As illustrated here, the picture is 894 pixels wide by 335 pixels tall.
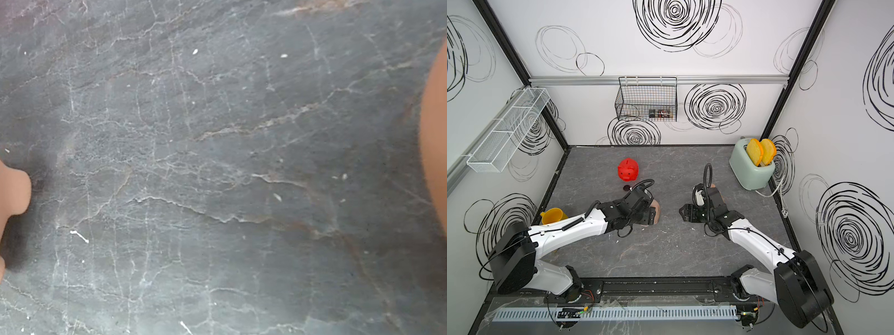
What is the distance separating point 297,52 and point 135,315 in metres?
0.15

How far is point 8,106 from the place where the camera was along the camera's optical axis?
0.24 metres

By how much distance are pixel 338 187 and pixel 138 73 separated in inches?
4.84

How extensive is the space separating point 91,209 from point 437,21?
0.18 meters

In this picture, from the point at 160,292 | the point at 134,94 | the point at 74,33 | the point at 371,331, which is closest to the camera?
the point at 371,331

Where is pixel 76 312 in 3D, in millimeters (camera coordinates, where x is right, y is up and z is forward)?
(-87, -81, 198)

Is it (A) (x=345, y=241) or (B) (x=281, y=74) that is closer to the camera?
(A) (x=345, y=241)

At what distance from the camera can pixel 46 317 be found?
202 millimetres

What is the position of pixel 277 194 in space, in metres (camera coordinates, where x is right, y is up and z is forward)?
(0.023, -0.012, 0.186)

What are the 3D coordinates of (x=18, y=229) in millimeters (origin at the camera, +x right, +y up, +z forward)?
(-140, -40, 219)

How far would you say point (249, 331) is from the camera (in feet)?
0.58

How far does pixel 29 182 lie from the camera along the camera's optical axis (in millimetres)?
199

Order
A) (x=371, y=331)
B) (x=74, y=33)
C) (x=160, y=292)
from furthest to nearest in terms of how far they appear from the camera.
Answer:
(x=74, y=33), (x=160, y=292), (x=371, y=331)

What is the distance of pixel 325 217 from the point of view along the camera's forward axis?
17.9 cm

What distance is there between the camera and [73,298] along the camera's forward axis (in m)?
0.20

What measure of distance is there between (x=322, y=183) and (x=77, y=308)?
147 mm

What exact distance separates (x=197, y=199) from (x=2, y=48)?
0.20 m

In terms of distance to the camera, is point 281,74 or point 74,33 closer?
point 281,74

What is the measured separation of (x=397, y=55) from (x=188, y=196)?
0.353ft

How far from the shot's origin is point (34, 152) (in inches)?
8.91

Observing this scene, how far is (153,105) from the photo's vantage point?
21.0 centimetres

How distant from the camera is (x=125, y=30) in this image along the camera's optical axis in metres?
0.23

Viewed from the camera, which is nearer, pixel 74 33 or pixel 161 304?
pixel 161 304
